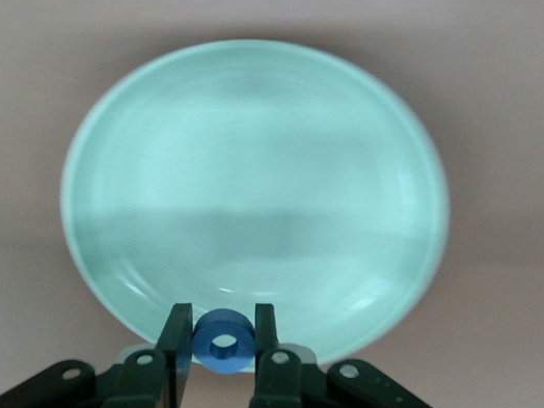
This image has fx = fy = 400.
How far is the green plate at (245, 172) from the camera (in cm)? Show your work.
True size ≈ 19.5 cm
Opposite edges: (63, 173), (447, 219)
Size in the image = √((447 − 63)² + (219 − 173)²) = 387 px
Distance = focal length × true size / size in the image = 400 × 19.5 / 387 = 20.2 cm
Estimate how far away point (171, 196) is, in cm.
22.8
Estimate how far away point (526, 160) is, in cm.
21.4
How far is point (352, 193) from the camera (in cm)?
22.0
